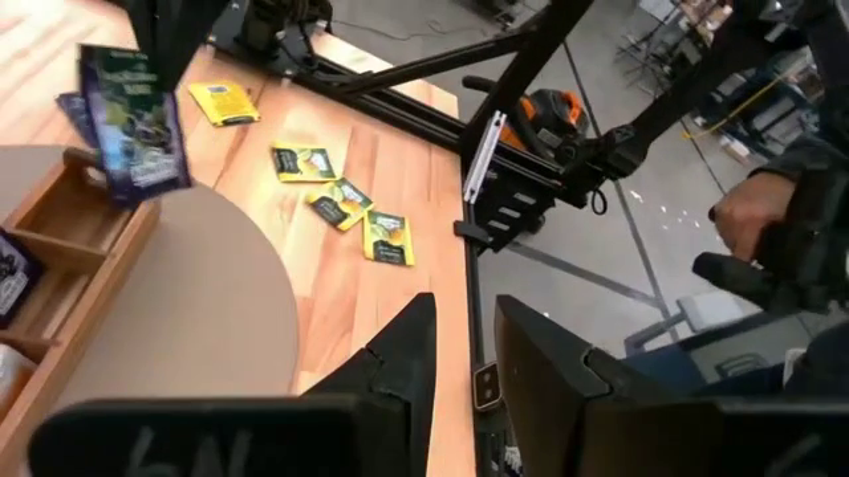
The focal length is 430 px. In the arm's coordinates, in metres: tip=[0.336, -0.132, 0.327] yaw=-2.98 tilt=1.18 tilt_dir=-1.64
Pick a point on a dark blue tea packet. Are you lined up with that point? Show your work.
Dark blue tea packet: at (134, 114)
Where the gripper would land if it went straight down: below the image
Gap right in the image ≈ -0.130 m
Gap up in the image ≈ 0.131 m
Image right, in the arm's axes = (cos(yaw), sin(yaw)) = (cos(-2.98), sin(-2.98)) = (-0.987, -0.161)
Image up, in the arm's axes = (-sin(yaw), cos(yaw)) = (0.161, -0.987)
Move = gap right × image right + gap up × image up = -0.130 × (-0.987, -0.161) + 0.131 × (0.161, -0.987) = (0.149, -0.108) m
Goal = tip + move = (0.336, -0.132) + (0.149, -0.108) = (0.485, -0.240) m
Length of the move = √(0.149² + (-0.108)²) = 0.184 m
Lined up (within 0.02 m)? 0.184 ≥ 0.02, so no
